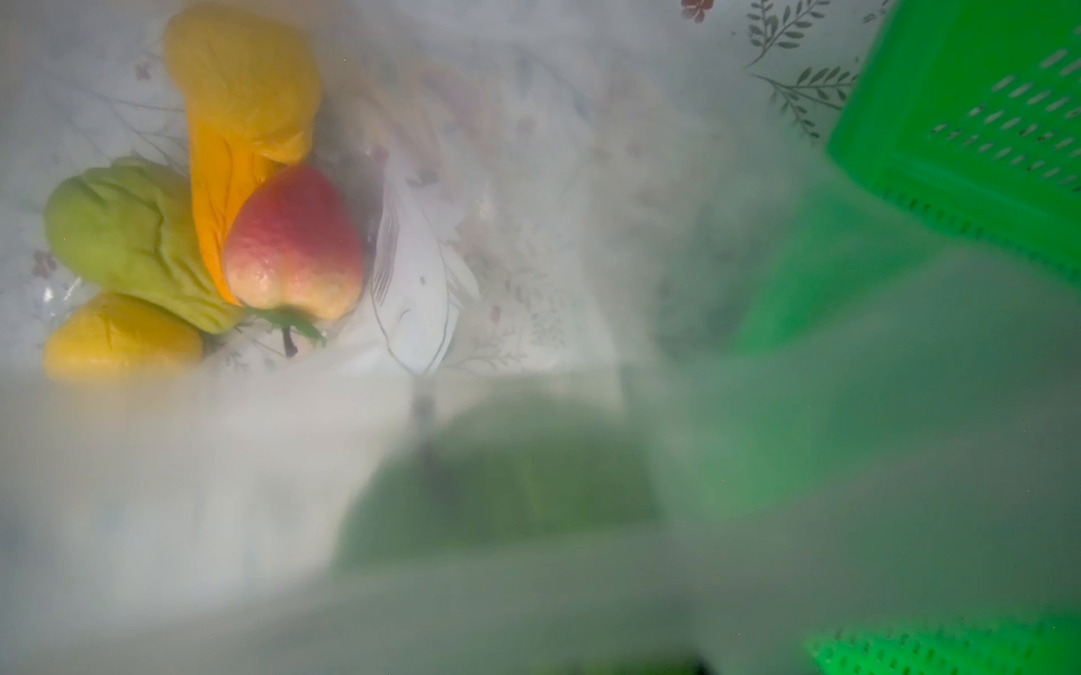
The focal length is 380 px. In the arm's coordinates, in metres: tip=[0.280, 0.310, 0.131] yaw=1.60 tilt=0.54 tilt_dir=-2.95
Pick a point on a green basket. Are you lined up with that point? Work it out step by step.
Green basket: pixel (959, 130)
Going straight down, the gripper lands at: (537, 438)
Offset right in the image: about 0.194 m
Offset up in the image: about 0.137 m
Image right, in the arm's axes = (cos(yaw), sin(yaw)) = (cos(1.60), sin(1.60)) = (-0.029, 1.000)
Image up, in the arm's axes = (-sin(yaw), cos(yaw)) = (-1.000, -0.029)
Move = offset right * image right + offset up * image up = 0.194 * (-0.029, 1.000) + 0.137 * (-1.000, -0.029) = (-0.143, 0.190) m
New position = tip + move = (0.280, 0.310) + (-0.143, 0.190) = (0.137, 0.500) m
Distance to move = sqrt((-0.143)^2 + 0.190^2) = 0.238 m
Lined up (within 0.02 m)? 0.238 >= 0.02, so no
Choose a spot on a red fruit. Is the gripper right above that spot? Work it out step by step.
Red fruit: pixel (290, 254)
Going straight down, the gripper lands at: (537, 438)
Offset right in the image: about -0.109 m
Offset up in the image: about 0.086 m
Image right, in the arm's axes = (cos(yaw), sin(yaw)) = (cos(1.60), sin(1.60)) = (-0.029, 1.000)
Image up, in the arm's axes = (-sin(yaw), cos(yaw)) = (-1.000, -0.029)
Move = offset right * image right + offset up * image up = -0.109 * (-0.029, 1.000) + 0.086 * (-1.000, -0.029) = (-0.083, -0.111) m
New position = tip + move = (0.280, 0.310) + (-0.083, -0.111) = (0.197, 0.199) m
Distance to move = sqrt((-0.083)^2 + (-0.111)^2) = 0.139 m
Lined up (within 0.02 m)? 0.139 >= 0.02, so no
